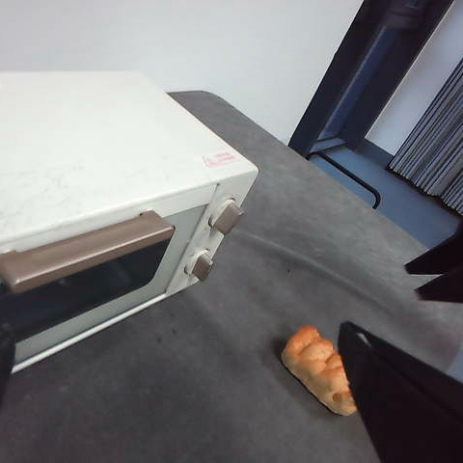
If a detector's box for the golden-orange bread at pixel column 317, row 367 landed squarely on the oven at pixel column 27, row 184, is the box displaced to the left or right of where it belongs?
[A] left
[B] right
A
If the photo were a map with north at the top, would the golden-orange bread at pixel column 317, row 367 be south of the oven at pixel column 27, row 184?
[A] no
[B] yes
B
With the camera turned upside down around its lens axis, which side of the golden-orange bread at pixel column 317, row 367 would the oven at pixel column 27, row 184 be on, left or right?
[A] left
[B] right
B
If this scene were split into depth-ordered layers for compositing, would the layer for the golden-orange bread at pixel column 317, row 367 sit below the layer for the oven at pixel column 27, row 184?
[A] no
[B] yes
B
